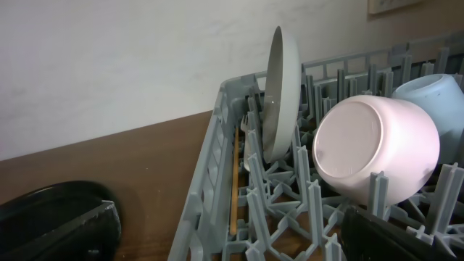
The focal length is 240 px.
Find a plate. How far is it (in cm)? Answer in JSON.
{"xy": [282, 94], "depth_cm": 24.0}
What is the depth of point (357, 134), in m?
0.23
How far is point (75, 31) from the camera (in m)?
0.54
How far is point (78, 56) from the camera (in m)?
0.56
